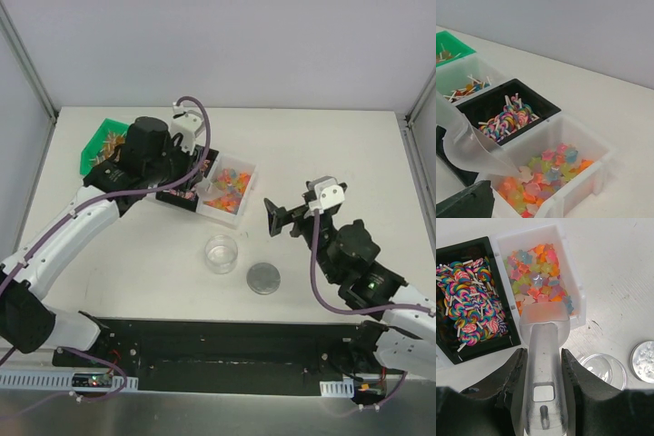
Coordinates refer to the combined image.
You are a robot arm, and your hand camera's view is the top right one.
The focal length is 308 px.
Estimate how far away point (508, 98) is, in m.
0.540
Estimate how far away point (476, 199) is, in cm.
12.5
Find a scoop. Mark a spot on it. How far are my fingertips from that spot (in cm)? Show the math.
Where the fingertips would meet: pixel (582, 185), depth ≈ 14.9 cm
Scoop: pixel (465, 145), depth ≈ 31.2 cm
Ahead = object depth - fingertip depth = 31.2 - 14.9 = 16.3 cm
Right of the fingertips ≈ -12.1 cm
Down from the fingertips ≈ -2.1 cm
Distance = √(ahead² + right² + down²) = √(16.3² + (-12.1)² + (-2.1)²) = 20.4 cm
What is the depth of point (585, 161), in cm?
48.7
